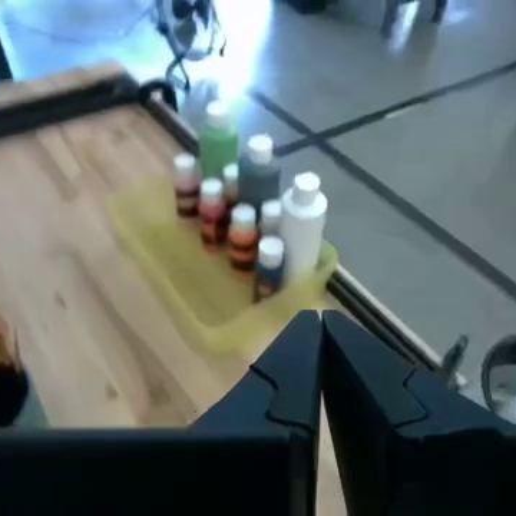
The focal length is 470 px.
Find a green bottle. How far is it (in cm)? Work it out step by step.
Pixel: (220, 134)
Endpoints: (199, 139), (237, 139)
Size in the image = 237 − 199 = 38 px
True size ≈ 4.6 cm
Depth = focal length × true size ÷ size in the image = 470 × 4.6 ÷ 38 = 56.9 cm
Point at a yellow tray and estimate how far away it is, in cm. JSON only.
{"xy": [204, 291], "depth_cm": 57.8}
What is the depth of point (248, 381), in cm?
7.1
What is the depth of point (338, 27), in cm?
332.2
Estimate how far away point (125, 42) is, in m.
2.899
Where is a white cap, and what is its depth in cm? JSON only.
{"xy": [270, 248], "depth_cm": 49.9}
